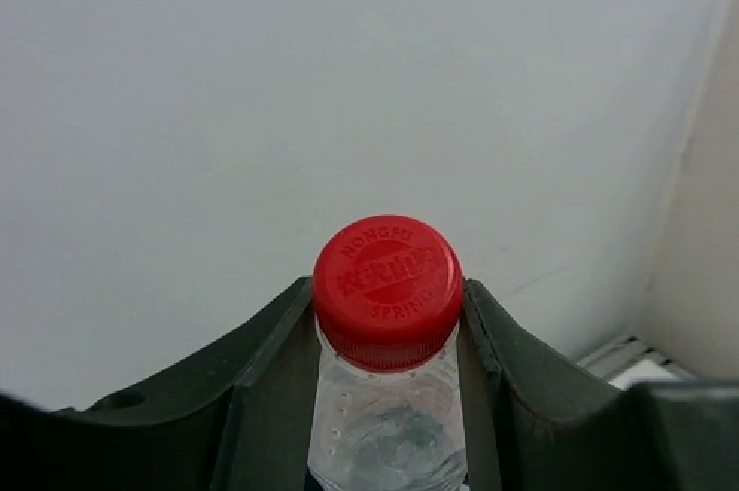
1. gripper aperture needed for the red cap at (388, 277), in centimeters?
around 3.2 centimeters
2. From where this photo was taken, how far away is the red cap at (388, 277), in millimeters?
around 126 millimeters
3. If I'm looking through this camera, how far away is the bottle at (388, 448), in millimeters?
around 178 millimeters
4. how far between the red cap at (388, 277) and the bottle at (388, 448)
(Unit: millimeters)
around 77 millimeters
